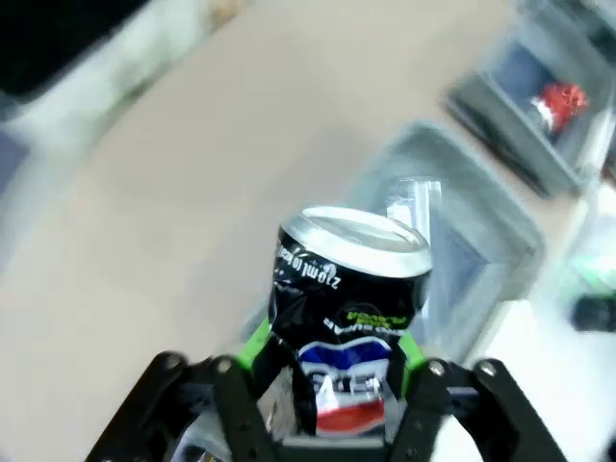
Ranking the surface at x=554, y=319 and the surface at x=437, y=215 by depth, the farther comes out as the surface at x=554, y=319.
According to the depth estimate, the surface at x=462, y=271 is 40cm from the camera.
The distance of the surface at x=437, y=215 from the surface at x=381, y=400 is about 32cm.
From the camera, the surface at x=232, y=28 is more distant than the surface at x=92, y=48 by 10cm.
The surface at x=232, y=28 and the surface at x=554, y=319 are 75cm apart.
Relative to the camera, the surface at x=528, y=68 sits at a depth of 46cm.
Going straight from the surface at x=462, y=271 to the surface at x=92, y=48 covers 57cm.
